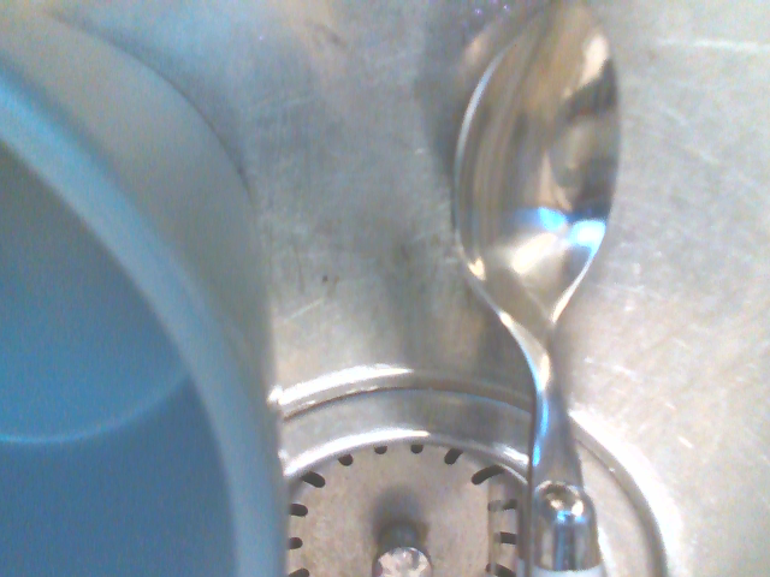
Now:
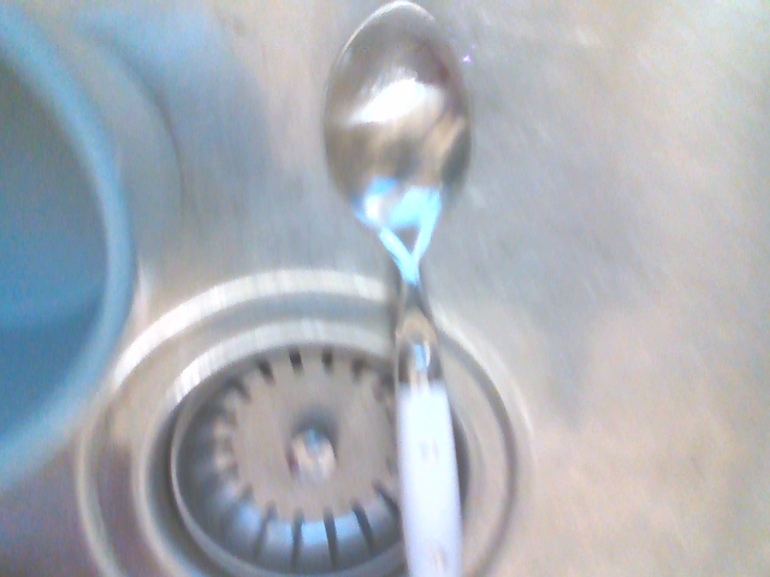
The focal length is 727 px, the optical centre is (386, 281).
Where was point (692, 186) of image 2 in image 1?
out of view
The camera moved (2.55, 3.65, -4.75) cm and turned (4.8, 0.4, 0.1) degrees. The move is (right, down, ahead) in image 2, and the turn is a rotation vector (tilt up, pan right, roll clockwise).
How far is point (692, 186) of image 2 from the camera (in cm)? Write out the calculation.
Same point in image 1: out of view, so can't triangulate
Estimated depth ≈ 19.0 cm
